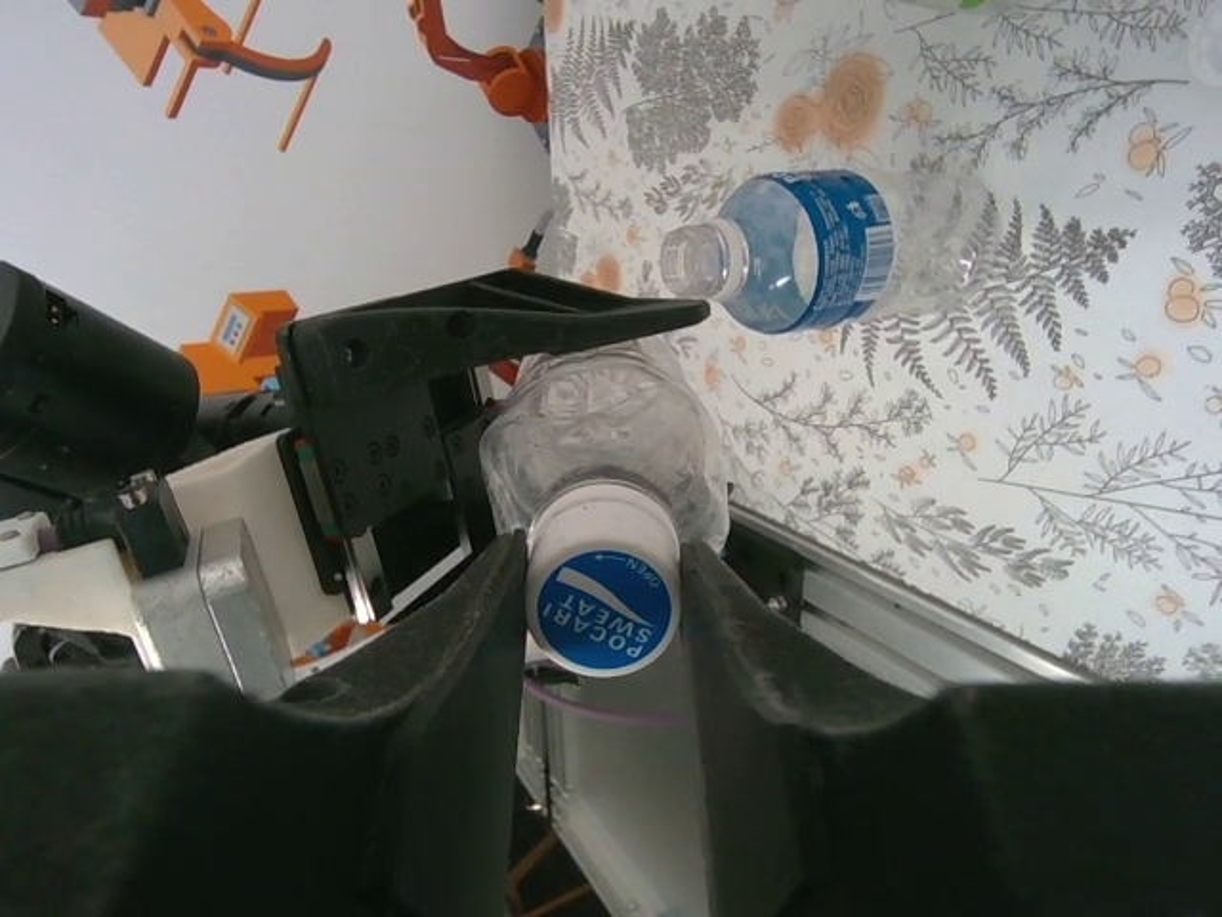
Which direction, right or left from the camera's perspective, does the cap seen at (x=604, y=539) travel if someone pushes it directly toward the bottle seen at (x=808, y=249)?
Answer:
right
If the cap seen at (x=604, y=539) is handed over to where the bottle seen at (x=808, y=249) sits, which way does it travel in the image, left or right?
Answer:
right
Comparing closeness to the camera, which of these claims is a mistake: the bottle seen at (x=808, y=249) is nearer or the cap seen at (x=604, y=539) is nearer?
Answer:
the bottle is nearer
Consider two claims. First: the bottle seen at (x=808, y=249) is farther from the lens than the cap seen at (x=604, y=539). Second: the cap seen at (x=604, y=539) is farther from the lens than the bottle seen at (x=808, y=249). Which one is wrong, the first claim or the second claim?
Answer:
the second claim
